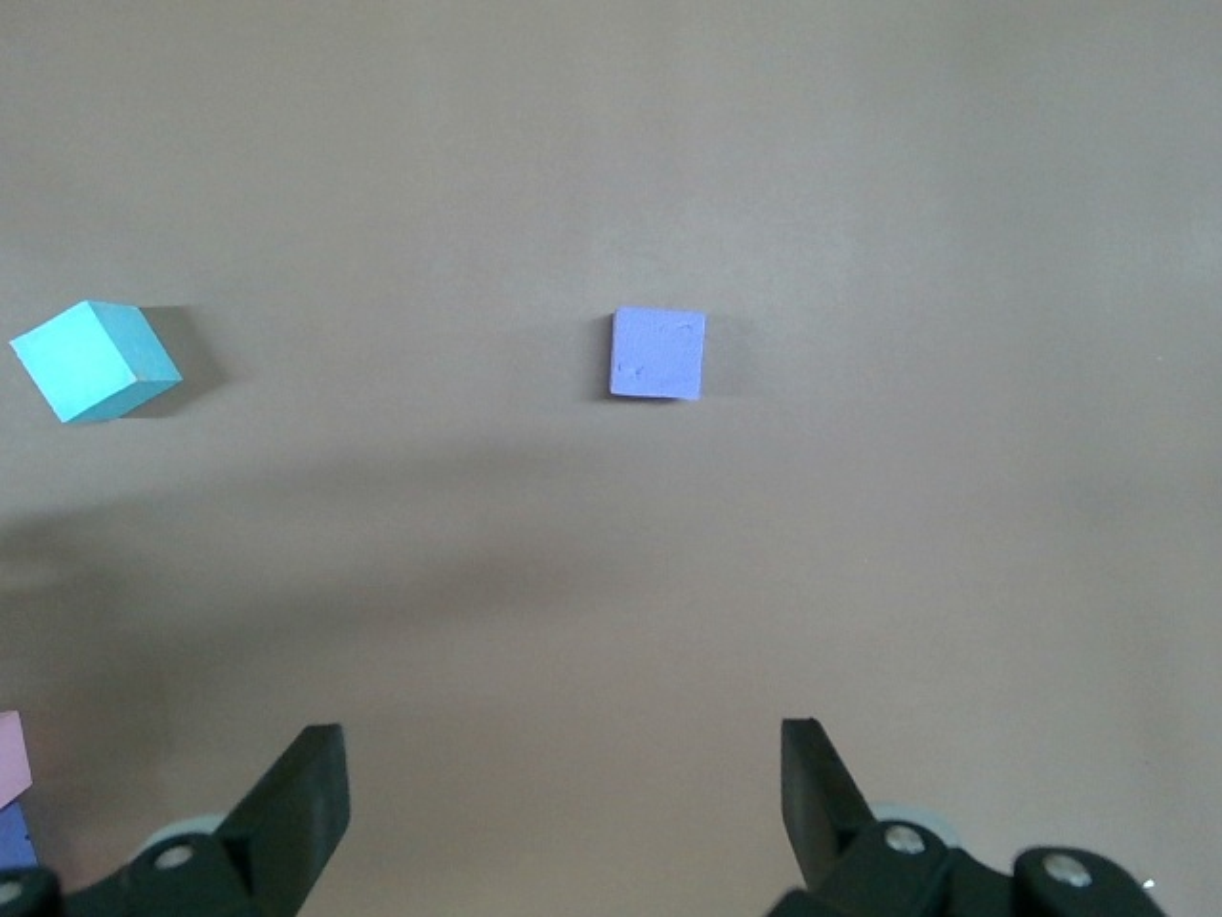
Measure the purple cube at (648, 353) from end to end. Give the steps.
Physical size ~ 6.4 cm
Edges: (610, 351), (703, 357)
Size in the image = sqrt((703 - 610)**2 + (357 - 351)**2) = 93 px
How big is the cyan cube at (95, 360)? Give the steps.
Physical size ~ 8.2 cm
Edges: (67, 310), (127, 414)
Size in the image = sqrt((127 - 67)**2 + (414 - 310)**2) = 120 px
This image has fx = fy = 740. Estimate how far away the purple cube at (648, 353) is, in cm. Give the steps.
Distance from the camera = focal length * physical size / size in the image = 740 * 6.4 / 93 = 50.9 cm
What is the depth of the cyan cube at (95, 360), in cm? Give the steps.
Distance from the camera = focal length * physical size / size in the image = 740 * 8.2 / 120 = 50.6 cm
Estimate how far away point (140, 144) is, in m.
0.53
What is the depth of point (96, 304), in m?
0.49
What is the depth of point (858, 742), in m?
0.61
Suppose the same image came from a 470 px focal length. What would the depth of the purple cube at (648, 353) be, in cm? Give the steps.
Distance from the camera = focal length * physical size / size in the image = 470 * 6.4 / 93 = 32.3 cm
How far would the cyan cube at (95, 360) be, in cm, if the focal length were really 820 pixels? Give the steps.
Distance from the camera = focal length * physical size / size in the image = 820 * 8.2 / 120 = 56.0 cm
